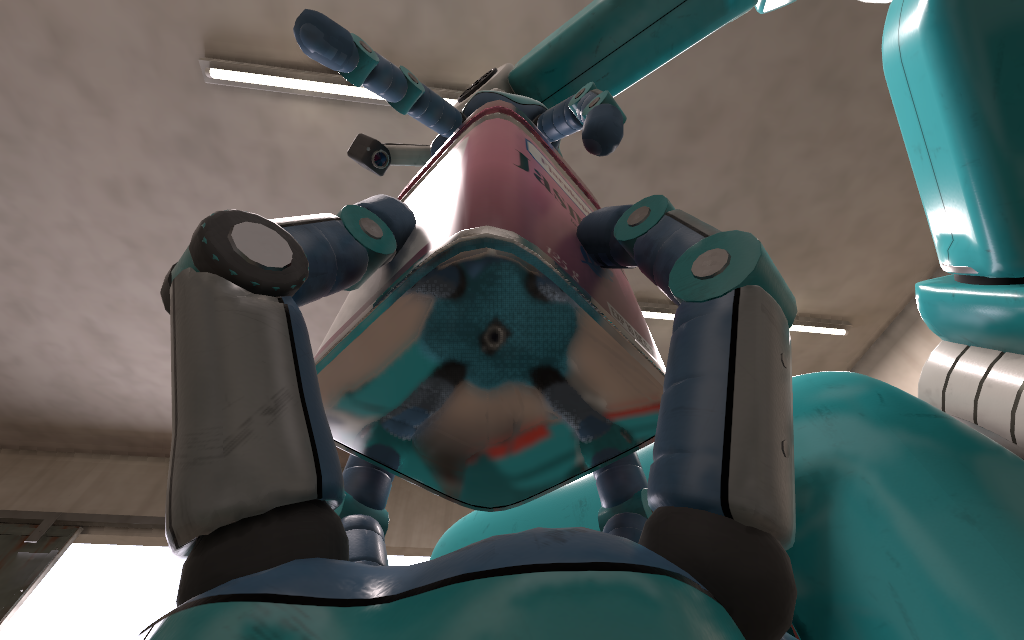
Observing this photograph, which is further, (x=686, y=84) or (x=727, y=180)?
(x=727, y=180)

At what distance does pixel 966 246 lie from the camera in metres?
0.238

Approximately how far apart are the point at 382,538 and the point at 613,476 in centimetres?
6.6

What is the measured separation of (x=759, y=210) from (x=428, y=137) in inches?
54.15

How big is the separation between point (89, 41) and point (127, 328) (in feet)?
4.292

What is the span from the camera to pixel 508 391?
3.63 inches

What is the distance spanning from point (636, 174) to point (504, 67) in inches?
55.88

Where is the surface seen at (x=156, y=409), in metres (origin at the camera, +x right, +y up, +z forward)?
(-2.104, -0.530, 2.396)

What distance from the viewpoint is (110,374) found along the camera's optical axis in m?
2.219

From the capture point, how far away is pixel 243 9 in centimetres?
127.0

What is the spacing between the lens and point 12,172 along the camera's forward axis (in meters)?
1.562

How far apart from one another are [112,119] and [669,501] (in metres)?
2.155

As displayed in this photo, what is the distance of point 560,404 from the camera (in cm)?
9.5

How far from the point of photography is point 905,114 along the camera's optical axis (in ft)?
0.846

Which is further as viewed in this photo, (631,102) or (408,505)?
(408,505)

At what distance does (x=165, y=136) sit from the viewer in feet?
4.891

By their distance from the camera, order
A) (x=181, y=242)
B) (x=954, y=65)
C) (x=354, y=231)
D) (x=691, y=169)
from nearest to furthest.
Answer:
(x=354, y=231) < (x=954, y=65) < (x=691, y=169) < (x=181, y=242)

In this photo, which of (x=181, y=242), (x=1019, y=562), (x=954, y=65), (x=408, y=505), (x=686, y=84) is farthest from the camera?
(x=408, y=505)

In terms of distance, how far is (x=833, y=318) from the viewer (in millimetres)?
2044

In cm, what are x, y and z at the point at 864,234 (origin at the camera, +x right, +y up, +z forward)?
(153.6, 37.3, 176.5)

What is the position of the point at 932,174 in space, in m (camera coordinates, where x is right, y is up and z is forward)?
(0.260, 0.090, 0.250)

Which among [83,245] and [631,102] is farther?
[83,245]

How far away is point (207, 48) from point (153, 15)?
0.512 feet
